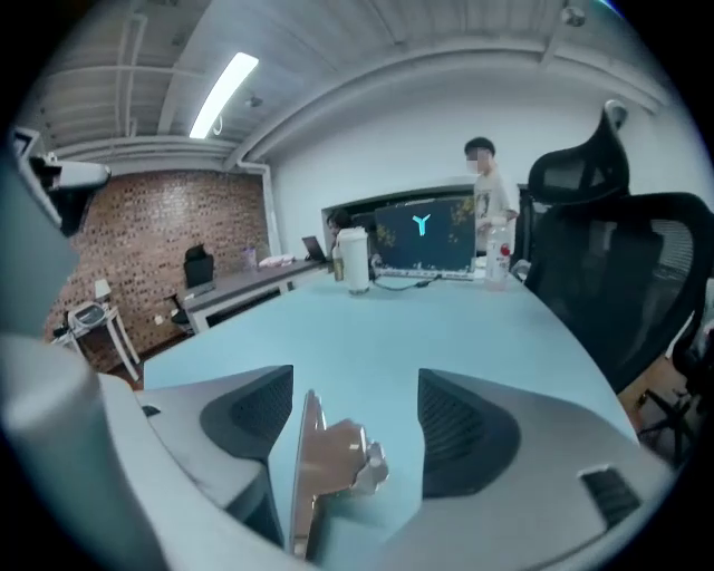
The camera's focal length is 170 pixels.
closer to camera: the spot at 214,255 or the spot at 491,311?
spot at 491,311
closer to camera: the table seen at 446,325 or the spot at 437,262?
table seen at 446,325
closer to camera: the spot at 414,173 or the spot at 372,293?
spot at 372,293
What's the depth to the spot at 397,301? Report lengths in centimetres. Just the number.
43.8
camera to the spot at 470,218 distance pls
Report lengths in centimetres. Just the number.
43.6
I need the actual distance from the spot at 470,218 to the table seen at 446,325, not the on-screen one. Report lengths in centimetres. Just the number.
35.5
